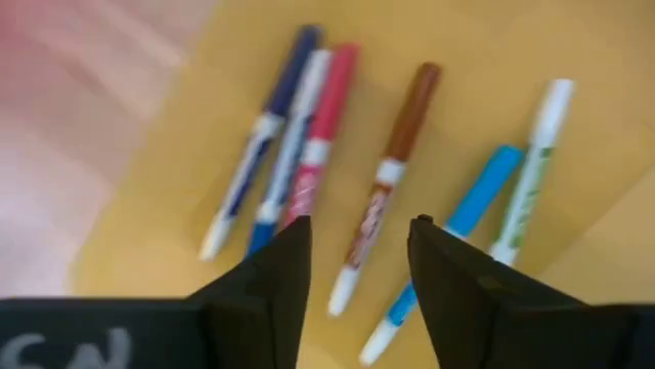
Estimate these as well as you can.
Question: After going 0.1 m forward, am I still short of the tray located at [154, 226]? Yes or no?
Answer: no

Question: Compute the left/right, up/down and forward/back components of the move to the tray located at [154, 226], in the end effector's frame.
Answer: 0.120 m to the left / 0.039 m down / 0.086 m forward

